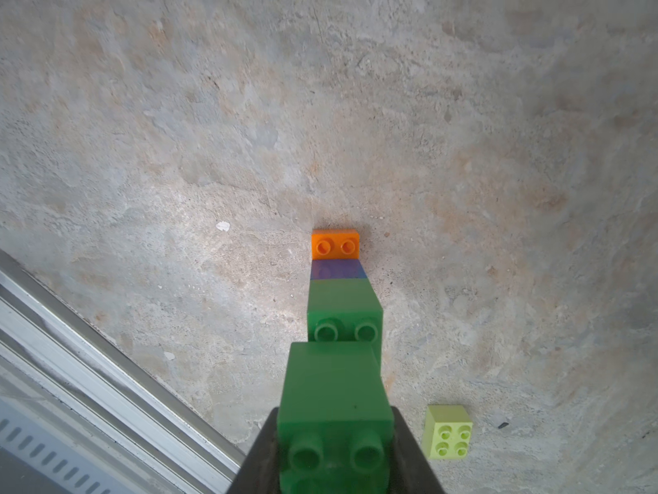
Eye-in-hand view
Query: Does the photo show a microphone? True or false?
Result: false
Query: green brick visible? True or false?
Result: true
